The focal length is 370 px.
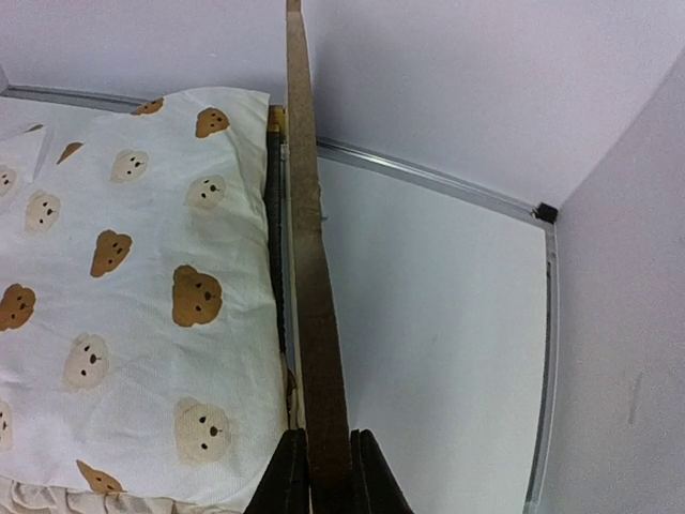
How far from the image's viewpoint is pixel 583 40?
10.70 inches

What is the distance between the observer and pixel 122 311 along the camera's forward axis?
0.221 meters

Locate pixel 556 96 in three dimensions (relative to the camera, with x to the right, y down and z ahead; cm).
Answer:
(25.0, -18.2, 33.9)

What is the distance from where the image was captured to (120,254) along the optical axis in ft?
0.808

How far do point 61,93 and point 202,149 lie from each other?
20.32 inches

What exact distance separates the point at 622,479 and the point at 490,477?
129 millimetres

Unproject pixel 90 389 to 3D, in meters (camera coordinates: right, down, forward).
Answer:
(-0.156, 0.084, 0.188)

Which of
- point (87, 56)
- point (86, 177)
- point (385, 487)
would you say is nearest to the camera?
point (385, 487)

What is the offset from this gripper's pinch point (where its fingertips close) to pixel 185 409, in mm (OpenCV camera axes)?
(-87, 36, 97)

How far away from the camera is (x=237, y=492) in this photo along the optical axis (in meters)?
0.173

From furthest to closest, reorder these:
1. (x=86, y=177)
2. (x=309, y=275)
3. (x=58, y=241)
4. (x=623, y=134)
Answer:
(x=623, y=134) → (x=86, y=177) → (x=58, y=241) → (x=309, y=275)

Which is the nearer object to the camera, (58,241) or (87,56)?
(58,241)

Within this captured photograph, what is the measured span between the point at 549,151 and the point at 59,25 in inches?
30.90

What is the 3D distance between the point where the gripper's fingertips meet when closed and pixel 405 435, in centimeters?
25.1

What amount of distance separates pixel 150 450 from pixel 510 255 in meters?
0.421

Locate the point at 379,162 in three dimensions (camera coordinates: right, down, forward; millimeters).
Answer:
(59, -128, 480)

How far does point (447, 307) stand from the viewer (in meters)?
0.377

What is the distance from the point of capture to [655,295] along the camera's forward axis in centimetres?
24.5

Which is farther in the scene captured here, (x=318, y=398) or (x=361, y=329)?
(x=361, y=329)

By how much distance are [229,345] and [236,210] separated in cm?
9.8

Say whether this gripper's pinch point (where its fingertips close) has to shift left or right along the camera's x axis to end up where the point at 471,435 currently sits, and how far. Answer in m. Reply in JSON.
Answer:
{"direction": "right", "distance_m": 0.133}

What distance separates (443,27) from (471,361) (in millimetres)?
350

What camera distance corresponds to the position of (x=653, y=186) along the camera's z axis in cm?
27.2

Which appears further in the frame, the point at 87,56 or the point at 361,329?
the point at 87,56

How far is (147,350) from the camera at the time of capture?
0.677ft

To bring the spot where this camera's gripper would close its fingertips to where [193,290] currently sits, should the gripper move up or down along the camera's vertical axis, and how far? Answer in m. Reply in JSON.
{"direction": "up", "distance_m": 0.030}

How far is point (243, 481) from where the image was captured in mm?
175
